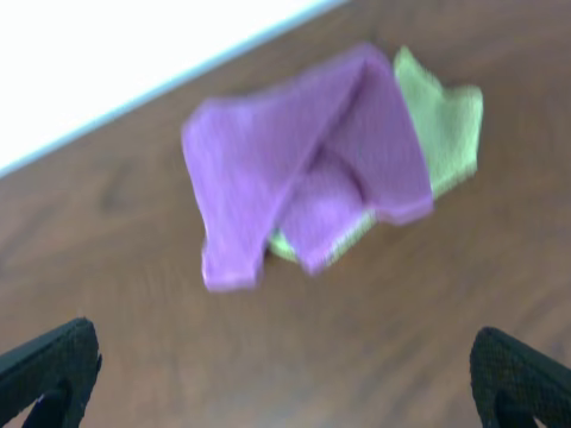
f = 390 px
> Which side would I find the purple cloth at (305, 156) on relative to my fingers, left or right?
Looks like right.
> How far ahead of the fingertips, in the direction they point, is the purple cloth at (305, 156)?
That'd be 183 mm.
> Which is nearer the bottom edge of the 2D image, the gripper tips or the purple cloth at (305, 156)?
The gripper tips are closer to the bottom edge than the purple cloth at (305, 156).
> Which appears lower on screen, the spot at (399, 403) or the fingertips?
The spot at (399, 403) is lower in the shot.
